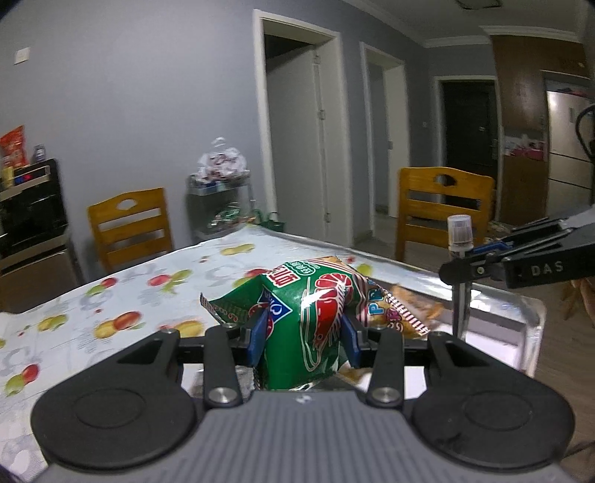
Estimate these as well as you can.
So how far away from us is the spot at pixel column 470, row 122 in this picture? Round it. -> It's 3.06 metres away.
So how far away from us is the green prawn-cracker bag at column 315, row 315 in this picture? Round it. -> It's 0.13 metres away.
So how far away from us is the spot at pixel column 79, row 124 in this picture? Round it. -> It's 0.97 metres away.
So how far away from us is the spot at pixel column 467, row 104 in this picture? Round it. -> It's 2.98 metres away.
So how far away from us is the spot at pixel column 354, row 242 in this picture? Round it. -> It's 2.75 metres away.
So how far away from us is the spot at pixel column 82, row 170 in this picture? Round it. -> It's 1.05 metres away.
